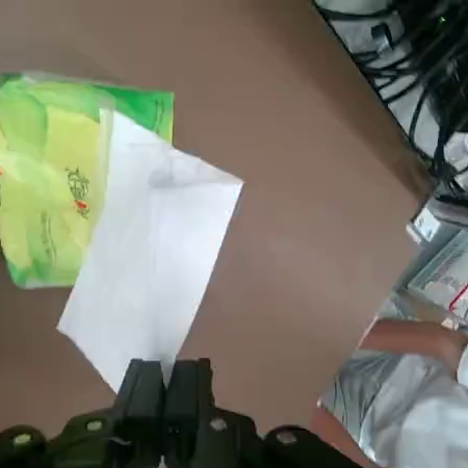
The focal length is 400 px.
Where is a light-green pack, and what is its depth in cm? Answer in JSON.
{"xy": [42, 198], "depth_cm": 23.7}
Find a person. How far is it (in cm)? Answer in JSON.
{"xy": [442, 416], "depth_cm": 86.9}
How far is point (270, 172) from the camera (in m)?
0.38
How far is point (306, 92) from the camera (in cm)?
37.0
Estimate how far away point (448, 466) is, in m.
0.85
